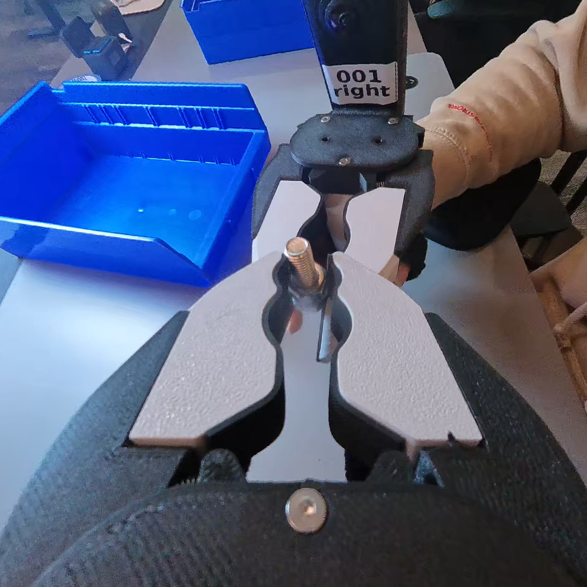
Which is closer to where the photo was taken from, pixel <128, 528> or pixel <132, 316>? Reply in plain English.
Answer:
The nearer one is pixel <128, 528>.
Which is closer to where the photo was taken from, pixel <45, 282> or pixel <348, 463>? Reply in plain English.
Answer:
The nearer one is pixel <348, 463>.
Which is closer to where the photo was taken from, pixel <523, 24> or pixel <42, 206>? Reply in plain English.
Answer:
The nearer one is pixel <42, 206>.
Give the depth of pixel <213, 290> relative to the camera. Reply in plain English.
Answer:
It's 10.5 centimetres away.
